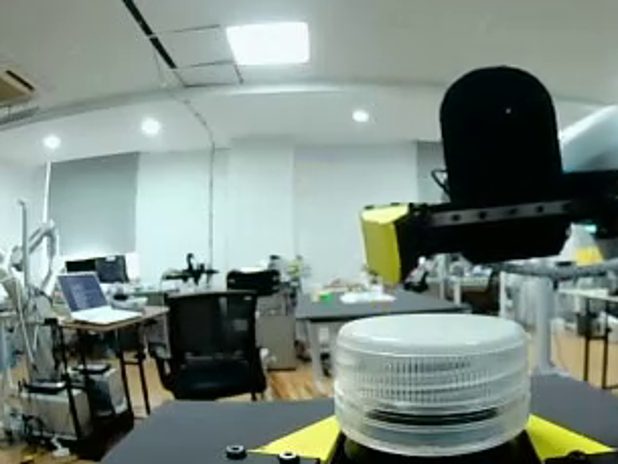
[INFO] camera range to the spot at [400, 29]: 2.49m.
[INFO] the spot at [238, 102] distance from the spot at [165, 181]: 1.59m.
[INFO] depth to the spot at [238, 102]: 3.40m.
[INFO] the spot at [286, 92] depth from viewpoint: 3.25m.
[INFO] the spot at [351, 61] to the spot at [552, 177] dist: 2.97m.
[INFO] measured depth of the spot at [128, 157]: 4.58m.
